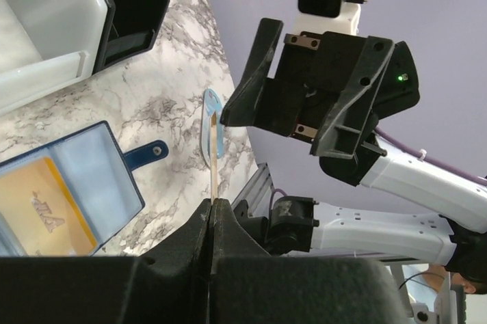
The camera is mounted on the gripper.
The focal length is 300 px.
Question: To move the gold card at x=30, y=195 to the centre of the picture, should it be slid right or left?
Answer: right

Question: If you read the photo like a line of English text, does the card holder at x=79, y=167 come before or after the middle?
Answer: before

